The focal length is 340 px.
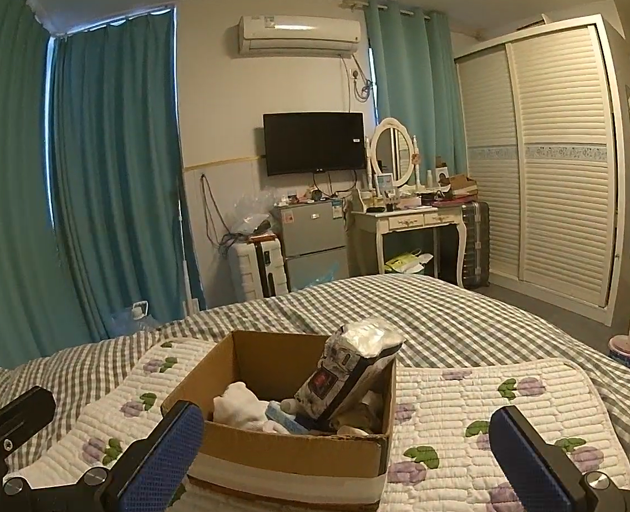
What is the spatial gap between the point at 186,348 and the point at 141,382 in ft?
0.37

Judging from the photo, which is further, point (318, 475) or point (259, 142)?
point (259, 142)

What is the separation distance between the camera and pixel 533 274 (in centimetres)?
221.5

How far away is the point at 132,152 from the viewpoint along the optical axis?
6.548ft

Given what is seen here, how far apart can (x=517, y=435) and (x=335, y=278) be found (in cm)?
210.6

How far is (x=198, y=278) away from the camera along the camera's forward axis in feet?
7.36

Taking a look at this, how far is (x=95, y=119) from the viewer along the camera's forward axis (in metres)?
1.88

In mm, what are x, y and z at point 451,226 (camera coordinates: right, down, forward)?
(1029, -245, 2456)

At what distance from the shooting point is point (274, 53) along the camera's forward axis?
2164 millimetres

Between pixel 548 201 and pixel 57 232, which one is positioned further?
pixel 548 201

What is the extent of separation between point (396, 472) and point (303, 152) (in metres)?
2.21

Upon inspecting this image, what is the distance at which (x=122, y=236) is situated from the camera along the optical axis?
6.761ft

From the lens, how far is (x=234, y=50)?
2.08 metres

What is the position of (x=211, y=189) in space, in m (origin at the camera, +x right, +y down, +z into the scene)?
(-0.695, -0.456, 2.194)

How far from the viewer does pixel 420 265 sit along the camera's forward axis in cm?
239.5

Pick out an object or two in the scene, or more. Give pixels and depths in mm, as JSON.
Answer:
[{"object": "white soft toy", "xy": [240, 401], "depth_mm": 368}, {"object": "dressing table", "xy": [405, 221], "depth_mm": 2225}, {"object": "small fridge", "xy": [313, 243], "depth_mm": 2090}, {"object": "patterned soft pack", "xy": [349, 376], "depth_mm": 320}, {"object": "white wardrobe", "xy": [543, 155], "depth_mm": 1958}, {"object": "drink cup", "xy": [626, 349], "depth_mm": 461}]

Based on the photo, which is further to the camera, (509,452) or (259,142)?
(259,142)

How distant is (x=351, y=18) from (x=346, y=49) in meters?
0.36
